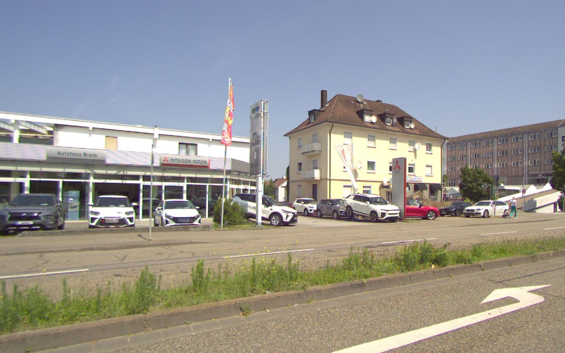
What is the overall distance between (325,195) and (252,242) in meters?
25.2

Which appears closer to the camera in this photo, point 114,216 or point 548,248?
point 548,248

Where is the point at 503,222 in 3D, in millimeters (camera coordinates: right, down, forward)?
(13121, 2635, 19185)

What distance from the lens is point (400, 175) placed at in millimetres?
23229

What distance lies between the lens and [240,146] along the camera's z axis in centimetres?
3175

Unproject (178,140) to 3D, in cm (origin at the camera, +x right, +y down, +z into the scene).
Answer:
(-876, -296, 2943)

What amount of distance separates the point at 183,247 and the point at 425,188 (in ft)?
128

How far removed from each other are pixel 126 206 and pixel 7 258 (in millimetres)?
6712

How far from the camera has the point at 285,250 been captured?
9470 millimetres

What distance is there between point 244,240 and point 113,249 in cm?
403

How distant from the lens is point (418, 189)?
3500 cm

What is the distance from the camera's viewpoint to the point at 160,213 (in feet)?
52.2

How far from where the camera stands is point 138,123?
27.7 meters

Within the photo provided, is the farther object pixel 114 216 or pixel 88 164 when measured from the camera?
pixel 88 164

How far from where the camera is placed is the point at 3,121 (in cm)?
2660

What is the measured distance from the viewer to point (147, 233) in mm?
12128

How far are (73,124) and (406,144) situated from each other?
34.5m

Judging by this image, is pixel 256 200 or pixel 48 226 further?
pixel 256 200

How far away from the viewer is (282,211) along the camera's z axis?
18.9 m

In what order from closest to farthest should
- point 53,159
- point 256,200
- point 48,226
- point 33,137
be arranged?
point 48,226 < point 256,200 < point 53,159 < point 33,137

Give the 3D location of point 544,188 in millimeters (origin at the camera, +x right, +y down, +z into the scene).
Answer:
(50073, 2248, 61518)

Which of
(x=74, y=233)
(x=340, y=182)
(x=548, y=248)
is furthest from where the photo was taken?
(x=340, y=182)

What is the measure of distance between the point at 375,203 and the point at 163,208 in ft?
43.4
